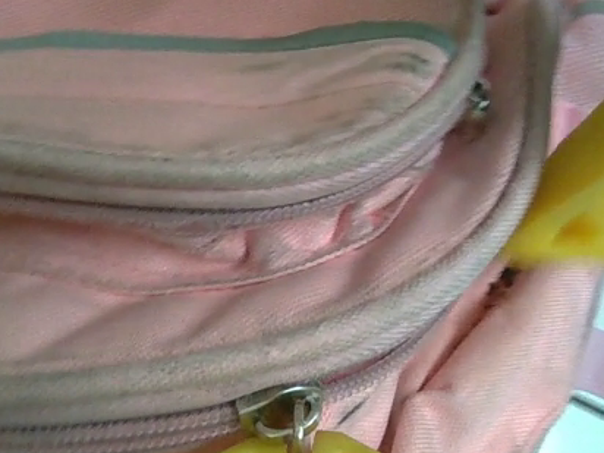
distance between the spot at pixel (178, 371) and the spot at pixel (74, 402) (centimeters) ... 2
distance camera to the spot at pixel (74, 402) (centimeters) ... 9
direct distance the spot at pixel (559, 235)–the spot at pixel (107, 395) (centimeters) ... 8
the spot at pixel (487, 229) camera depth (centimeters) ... 10
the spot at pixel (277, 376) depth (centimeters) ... 9
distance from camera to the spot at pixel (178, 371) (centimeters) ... 9
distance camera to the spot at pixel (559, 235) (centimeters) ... 10
